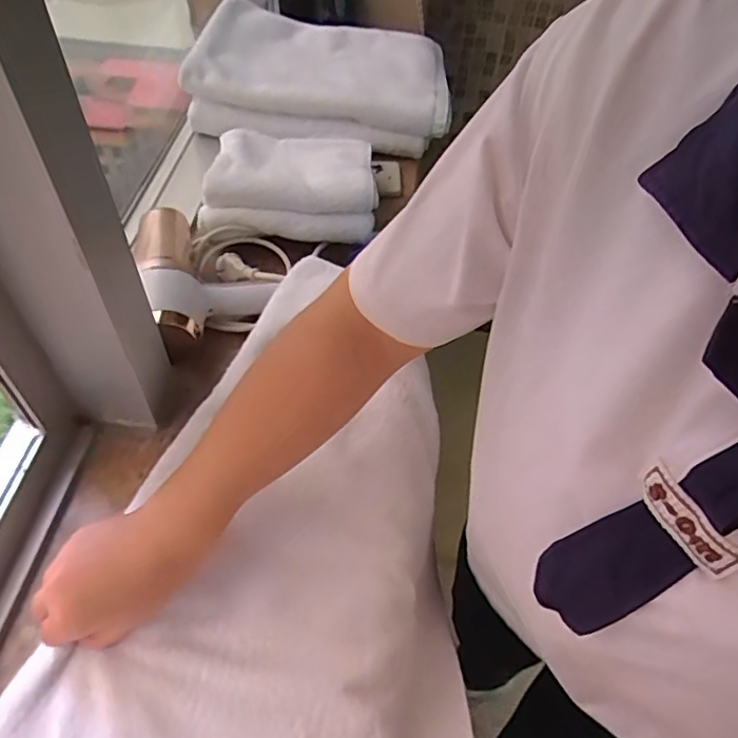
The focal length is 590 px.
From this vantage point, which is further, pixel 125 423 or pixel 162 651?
pixel 125 423

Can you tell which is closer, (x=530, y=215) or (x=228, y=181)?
(x=530, y=215)

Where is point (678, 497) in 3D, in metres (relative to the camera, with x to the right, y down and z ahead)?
(0.131, 0.054, 0.251)

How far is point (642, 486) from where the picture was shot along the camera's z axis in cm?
26.6

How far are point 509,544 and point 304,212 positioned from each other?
1.496 feet

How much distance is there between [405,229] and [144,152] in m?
1.067

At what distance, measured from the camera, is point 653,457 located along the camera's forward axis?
0.258 m

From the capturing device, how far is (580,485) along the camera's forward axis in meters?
0.294

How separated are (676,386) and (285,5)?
1029 mm

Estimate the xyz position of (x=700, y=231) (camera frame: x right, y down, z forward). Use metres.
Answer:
(0.117, -0.048, 0.208)

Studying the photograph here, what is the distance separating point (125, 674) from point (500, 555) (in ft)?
0.933

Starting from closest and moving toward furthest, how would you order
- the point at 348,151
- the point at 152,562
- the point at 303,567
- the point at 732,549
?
the point at 732,549 < the point at 152,562 < the point at 303,567 < the point at 348,151

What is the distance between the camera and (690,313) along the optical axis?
238 millimetres

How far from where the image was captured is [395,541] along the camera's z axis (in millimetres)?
521

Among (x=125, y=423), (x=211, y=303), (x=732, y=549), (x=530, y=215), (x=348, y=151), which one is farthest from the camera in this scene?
(x=348, y=151)

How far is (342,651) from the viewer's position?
443 millimetres

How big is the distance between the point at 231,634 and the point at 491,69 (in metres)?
1.328

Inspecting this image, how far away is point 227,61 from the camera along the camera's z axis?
87.7 centimetres

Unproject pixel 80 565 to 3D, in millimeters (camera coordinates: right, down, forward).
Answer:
(-196, 134, 403)

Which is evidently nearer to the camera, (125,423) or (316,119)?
(125,423)

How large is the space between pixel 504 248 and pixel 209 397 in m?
0.348

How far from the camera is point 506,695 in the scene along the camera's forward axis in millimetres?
1168

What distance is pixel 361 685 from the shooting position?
431 millimetres
